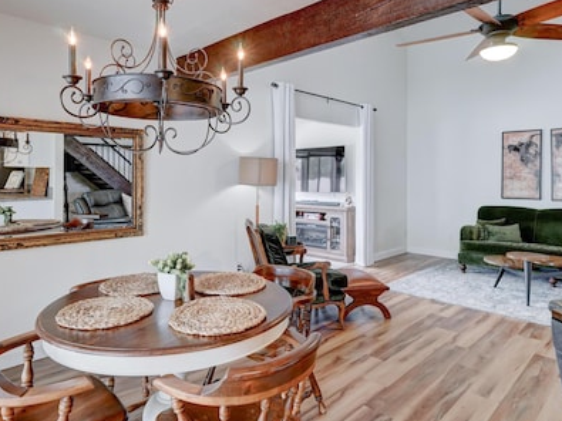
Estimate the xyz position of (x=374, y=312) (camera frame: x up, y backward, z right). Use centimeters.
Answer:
(-107, -431, 101)

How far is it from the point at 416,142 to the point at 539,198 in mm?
2191

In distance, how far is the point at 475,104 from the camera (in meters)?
6.56

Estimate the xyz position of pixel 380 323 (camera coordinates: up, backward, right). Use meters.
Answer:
(-1.09, -3.95, 0.98)

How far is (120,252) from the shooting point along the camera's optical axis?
11.4 feet

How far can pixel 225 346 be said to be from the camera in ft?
5.21

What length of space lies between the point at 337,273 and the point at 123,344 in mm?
2723

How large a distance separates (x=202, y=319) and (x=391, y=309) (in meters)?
3.09

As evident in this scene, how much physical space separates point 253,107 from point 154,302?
302cm

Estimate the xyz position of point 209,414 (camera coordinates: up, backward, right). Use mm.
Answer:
(-823, -1659, -289)

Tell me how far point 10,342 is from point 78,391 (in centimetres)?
63

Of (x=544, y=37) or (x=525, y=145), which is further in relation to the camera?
(x=525, y=145)

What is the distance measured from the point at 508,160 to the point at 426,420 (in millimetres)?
5201

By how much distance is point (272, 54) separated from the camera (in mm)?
2767

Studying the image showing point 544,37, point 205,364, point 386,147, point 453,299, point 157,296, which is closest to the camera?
point 205,364

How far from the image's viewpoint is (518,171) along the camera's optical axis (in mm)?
6206

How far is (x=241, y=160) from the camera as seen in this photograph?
13.7 feet

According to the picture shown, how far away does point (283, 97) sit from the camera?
15.4ft

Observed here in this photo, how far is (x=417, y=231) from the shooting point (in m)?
7.39

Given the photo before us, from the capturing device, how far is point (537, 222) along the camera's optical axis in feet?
19.3

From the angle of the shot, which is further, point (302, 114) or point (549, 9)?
point (302, 114)

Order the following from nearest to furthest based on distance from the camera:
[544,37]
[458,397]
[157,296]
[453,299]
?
[157,296]
[458,397]
[544,37]
[453,299]
